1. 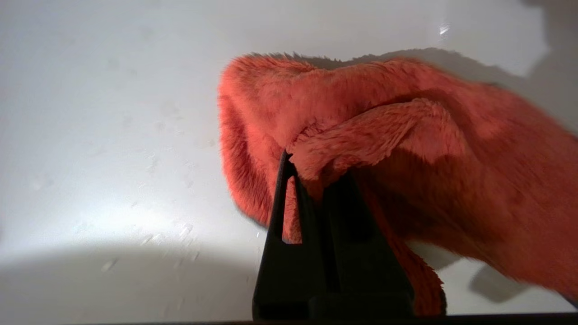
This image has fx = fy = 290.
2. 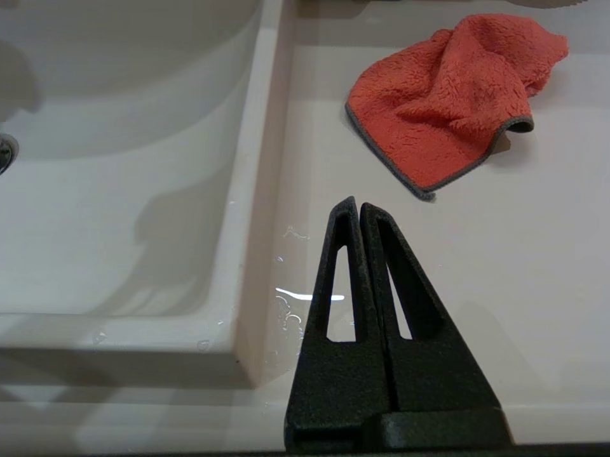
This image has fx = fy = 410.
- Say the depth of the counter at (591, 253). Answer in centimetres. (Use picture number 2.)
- 25.7 centimetres
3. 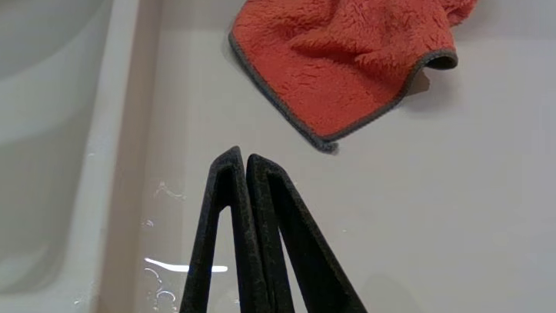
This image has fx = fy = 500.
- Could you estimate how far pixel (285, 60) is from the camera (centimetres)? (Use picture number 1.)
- 13.0 centimetres
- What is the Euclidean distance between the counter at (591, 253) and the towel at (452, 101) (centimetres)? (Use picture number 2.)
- 14.4 centimetres
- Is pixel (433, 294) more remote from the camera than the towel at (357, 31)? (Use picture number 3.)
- No
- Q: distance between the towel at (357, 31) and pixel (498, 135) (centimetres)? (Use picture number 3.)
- 10.6 centimetres
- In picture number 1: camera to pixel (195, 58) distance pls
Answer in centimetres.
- 13.3 centimetres
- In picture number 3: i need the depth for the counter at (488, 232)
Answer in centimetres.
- 28.0 centimetres
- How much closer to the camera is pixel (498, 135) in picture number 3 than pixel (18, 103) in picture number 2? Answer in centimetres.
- 12.4 centimetres
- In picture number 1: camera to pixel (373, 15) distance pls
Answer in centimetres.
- 12.1 centimetres
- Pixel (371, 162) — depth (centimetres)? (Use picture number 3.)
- 29.8 centimetres
